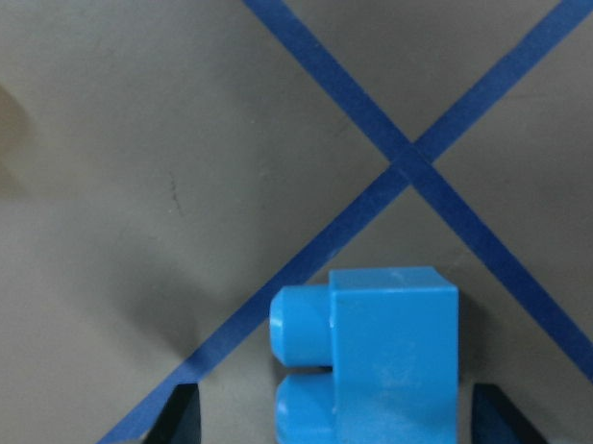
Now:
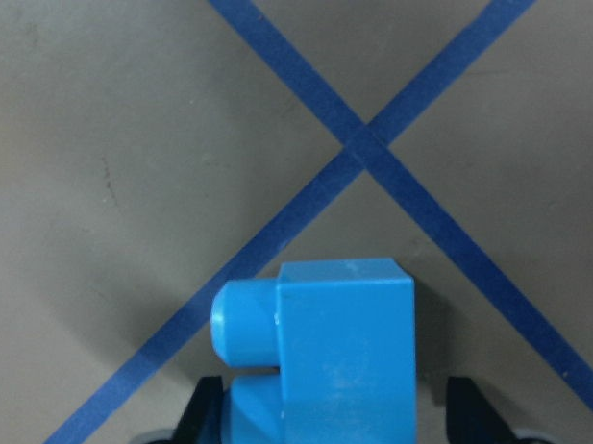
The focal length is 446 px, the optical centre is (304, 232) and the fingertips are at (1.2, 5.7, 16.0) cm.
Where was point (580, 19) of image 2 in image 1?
out of view
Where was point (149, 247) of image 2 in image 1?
[210, 254]
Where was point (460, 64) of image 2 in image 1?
[501, 88]
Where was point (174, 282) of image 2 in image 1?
[232, 286]
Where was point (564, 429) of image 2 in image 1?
out of view
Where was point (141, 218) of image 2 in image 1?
[203, 227]
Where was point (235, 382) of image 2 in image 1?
[288, 380]
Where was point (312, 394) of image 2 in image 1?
[362, 392]
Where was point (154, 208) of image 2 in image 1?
[215, 218]
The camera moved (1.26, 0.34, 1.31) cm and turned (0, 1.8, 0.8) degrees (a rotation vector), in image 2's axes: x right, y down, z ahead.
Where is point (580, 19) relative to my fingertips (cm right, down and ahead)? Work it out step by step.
In image 1: out of view, so can't triangulate
Depth ≈ 14.3 cm
Right of the camera = (x − centre x) × depth / focal length = (580 − 304) × 14.3 / 446 = 8.8 cm
Down from the camera = (y − centre y) × depth / focal length = (19 − 232) × 14.3 / 446 = -6.8 cm
Offset = (right, down, depth) − fingertips = (8.8, -6.8, 14.3) − (1.2, 5.7, 16.0) = (7.6, -12.5, -1.7) cm
If I closed now, would that point be between the fingertips? no
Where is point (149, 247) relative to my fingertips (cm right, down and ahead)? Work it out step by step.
In image 1: (210, 254)
Lens distortion: small
With the camera's turn undone = (210, 254) rotated by (0, -1.8, -0.8) degrees = (196, 256)
Disparity in x = 196 − 149 = 47 px
Pixels from centre = 196 − 304 = -108 px
Depth = (focal length × move right − pixels from centre × move ahead) / disparity = (446 × 1.26 − (-108) × 1.31) / 47 = (561.96 − (-141.48)) / 47 = 703.44 / 47 = 15.0 cm
Right of the camera = (x − centre x) × depth / focal length = (149 − 304) × 15.0 / 446 = -5.2 cm
Down from the camera = (y − centre y) × depth / focal length = (247 − 232) × 15.0 / 446 = 0.5 cm
Offset = (right, down, depth) − fingertips = (-5.2, 0.5, 15.0) − (1.2, 5.7, 16.0) = (-6.4, -5.2, -1.0) cm
If I closed now, would that point be between the fingertips? no
